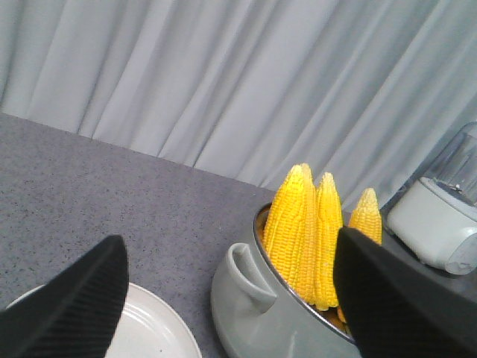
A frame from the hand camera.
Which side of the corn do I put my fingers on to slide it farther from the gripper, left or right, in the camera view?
left
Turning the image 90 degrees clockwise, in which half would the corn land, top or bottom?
bottom
